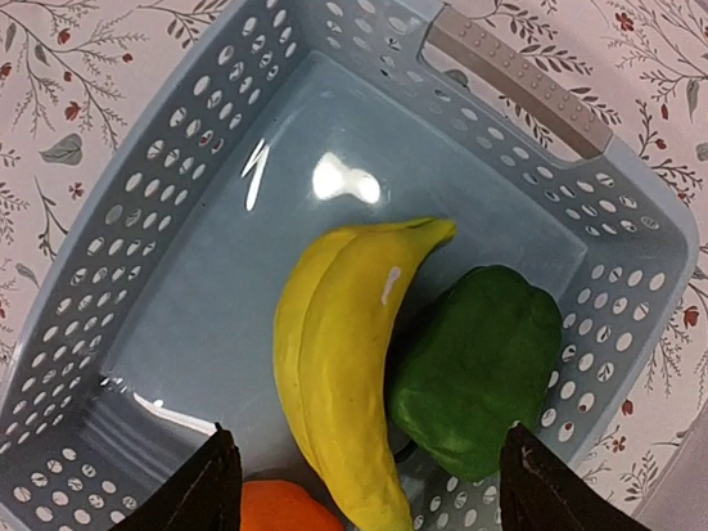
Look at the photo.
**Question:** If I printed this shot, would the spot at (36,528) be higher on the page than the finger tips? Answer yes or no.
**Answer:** No.

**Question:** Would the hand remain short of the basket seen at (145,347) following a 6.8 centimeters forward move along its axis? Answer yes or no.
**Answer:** Yes

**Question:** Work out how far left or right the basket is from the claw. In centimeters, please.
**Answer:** Approximately 12.0 centimeters left.

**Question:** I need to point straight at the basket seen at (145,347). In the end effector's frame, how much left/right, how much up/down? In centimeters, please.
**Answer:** Move the gripper 12.0 centimeters left and 6.4 centimeters down.

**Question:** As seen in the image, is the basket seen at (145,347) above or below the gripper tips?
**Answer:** The basket seen at (145,347) appears above the gripper tips in the image.

